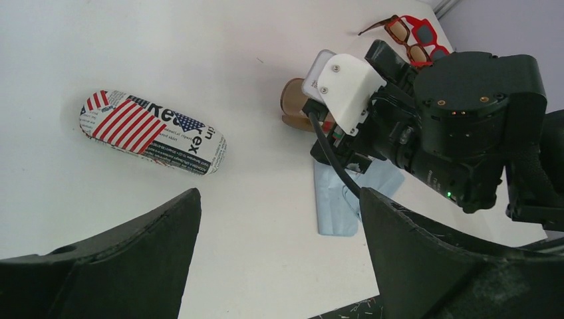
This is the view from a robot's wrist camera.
deeper of the flag-print case and the light blue cloth	The light blue cloth
the flag-print case measured width	6 cm
